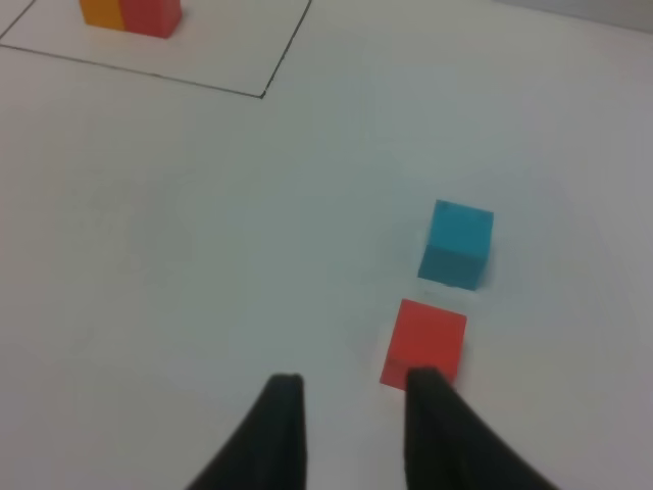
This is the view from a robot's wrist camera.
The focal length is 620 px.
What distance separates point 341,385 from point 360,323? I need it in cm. Just about 4.6 centimeters.
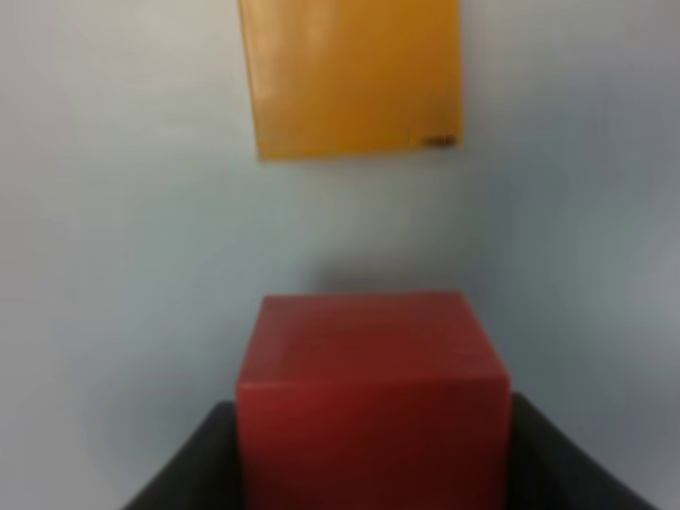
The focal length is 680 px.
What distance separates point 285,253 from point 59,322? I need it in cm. Just about 6.0 centimeters.
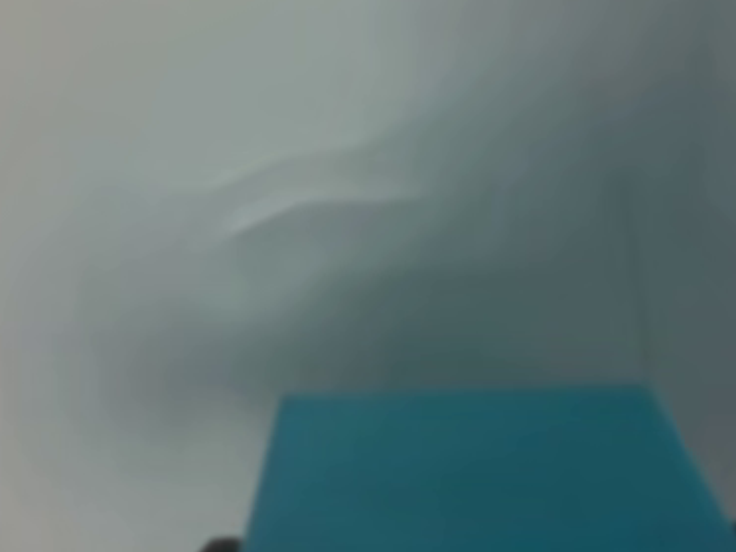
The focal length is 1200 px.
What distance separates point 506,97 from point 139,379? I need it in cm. Just about 7.0 centimeters.
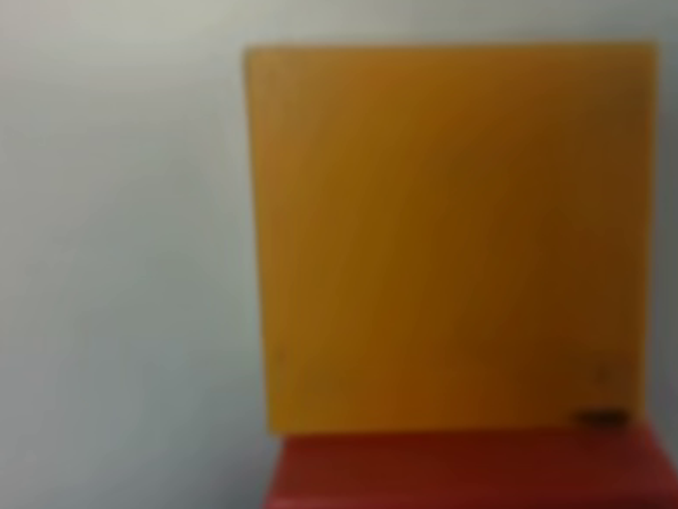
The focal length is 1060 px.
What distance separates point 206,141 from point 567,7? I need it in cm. Just about 5.2 centimeters.
